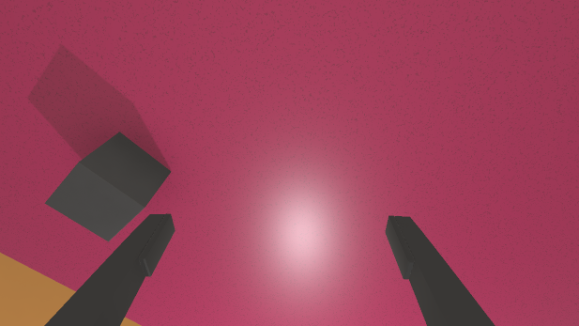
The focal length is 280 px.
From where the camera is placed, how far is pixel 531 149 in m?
0.237

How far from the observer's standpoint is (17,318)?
52.2 centimetres

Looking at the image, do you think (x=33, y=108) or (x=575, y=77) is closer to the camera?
(x=575, y=77)

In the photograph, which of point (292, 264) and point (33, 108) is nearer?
point (33, 108)

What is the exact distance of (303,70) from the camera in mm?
210

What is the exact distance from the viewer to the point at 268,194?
0.266 meters

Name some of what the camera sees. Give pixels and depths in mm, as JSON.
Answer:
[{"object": "cube", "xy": [109, 187], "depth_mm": 203}]

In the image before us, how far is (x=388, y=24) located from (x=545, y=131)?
0.159m

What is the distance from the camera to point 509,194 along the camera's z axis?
0.259 meters

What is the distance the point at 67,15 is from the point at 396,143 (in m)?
0.259

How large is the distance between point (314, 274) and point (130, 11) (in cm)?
29.4

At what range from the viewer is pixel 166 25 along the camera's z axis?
0.198 m

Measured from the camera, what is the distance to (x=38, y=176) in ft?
0.862

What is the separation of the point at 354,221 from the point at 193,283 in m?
0.200

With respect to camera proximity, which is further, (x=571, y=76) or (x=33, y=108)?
(x=33, y=108)

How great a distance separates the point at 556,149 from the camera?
0.236 m

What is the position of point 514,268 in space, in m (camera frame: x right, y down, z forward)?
(0.245, 0.115, 0.307)

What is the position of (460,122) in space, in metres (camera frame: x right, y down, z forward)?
(0.137, -0.032, 0.226)
